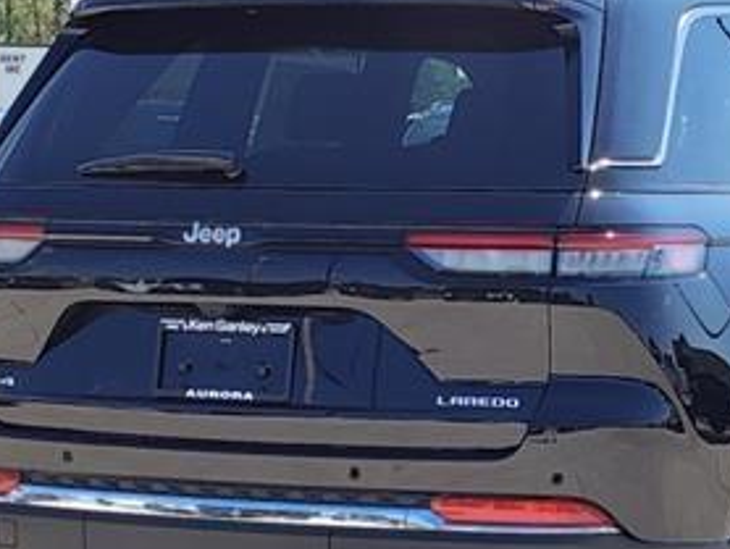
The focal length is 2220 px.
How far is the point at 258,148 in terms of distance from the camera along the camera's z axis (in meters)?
4.95

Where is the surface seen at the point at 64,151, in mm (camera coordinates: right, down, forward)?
(-689, -282, 5180)

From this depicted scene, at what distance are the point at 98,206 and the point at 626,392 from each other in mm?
1272

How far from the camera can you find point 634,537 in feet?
14.8

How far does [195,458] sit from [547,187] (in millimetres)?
949

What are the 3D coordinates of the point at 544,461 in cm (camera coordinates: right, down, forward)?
(37, 38, 450)

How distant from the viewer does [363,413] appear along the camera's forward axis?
4604 mm

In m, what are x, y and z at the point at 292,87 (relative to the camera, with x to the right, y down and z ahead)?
(-0.16, -0.42, 5.02)

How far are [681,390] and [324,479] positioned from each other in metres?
0.77

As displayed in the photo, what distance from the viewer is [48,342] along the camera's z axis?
196 inches

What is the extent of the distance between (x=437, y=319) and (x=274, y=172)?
0.56 metres

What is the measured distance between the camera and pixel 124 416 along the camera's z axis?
4846 millimetres

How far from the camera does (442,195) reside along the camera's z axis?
4.67 m

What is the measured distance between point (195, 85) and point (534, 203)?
3.25 ft

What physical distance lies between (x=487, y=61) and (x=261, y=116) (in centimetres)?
54

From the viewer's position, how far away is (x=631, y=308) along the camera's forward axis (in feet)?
14.8

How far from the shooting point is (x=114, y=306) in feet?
16.1

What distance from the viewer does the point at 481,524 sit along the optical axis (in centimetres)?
455
